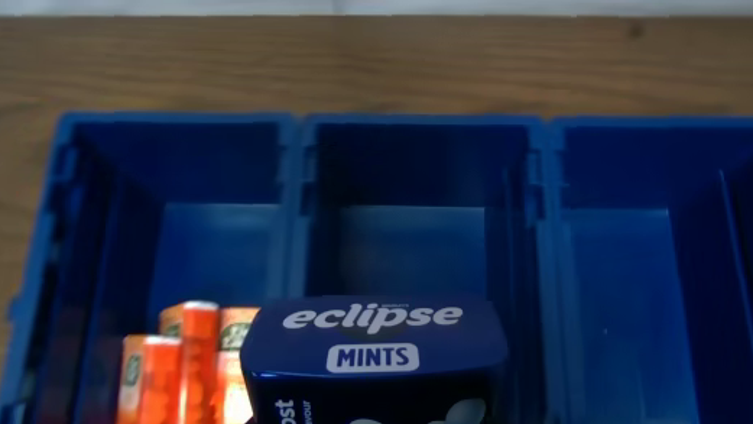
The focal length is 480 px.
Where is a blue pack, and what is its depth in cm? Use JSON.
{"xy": [370, 368], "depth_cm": 6.5}
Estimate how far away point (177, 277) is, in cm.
24.4
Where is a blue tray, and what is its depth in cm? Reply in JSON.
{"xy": [638, 239], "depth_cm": 25.0}
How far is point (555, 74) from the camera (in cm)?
28.6
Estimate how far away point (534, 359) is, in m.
0.17
